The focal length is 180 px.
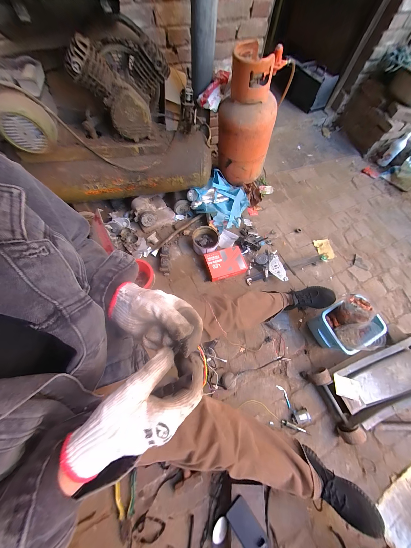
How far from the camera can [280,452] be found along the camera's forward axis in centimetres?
59.6

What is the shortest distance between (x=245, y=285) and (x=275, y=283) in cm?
16.3

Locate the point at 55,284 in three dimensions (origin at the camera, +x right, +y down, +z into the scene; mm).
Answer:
(-151, 11, 182)

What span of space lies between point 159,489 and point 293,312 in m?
0.902

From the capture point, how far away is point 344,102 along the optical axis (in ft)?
5.079

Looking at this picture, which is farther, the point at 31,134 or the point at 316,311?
the point at 316,311

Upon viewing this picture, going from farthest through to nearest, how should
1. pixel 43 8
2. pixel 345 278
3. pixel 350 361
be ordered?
pixel 345 278 > pixel 350 361 > pixel 43 8

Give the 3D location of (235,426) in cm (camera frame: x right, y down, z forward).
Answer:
(9.1, 46.7, 55.7)

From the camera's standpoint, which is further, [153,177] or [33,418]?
[153,177]

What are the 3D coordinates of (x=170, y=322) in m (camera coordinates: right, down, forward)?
(-0.045, 0.061, 0.231)

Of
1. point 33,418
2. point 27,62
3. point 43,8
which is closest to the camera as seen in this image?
point 33,418

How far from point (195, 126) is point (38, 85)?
565 millimetres

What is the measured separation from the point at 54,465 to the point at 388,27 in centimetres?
258.1

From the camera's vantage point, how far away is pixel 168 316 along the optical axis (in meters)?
0.235

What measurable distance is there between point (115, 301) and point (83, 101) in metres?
0.973

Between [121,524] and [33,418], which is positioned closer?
[33,418]

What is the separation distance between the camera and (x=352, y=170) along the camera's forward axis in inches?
57.39

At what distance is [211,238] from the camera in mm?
1080

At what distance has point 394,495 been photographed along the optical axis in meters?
0.667

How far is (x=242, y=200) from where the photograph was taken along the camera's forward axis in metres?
1.164

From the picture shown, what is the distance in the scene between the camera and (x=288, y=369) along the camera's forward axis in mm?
845

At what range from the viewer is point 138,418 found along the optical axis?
0.187 metres

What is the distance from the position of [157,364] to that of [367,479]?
105.1 cm
